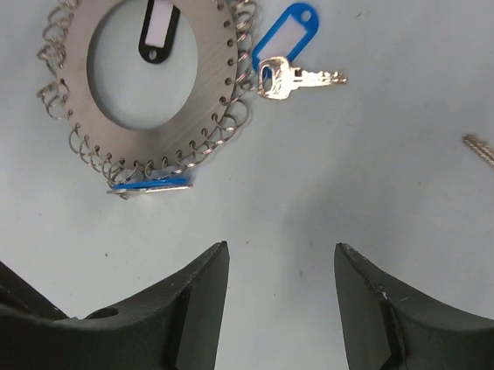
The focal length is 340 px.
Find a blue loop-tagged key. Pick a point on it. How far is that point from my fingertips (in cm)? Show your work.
Where the fingertips would meet: at (281, 251), depth: about 14.9 cm
Blue loop-tagged key: at (295, 26), depth: about 20.2 cm
Forward = object depth - fingertip depth = 20.2 - 14.9 = 5.3 cm
Right of the fingertips: about 0.8 cm
Down from the fingertips: about -12.7 cm
Total distance = sqrt(forward^2 + right^2 + down^2) = sqrt(5.3^2 + 0.8^2 + (-12.7)^2) = 13.8 cm
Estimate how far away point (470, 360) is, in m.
0.047
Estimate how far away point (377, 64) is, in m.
0.192
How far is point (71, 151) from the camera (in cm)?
25.3
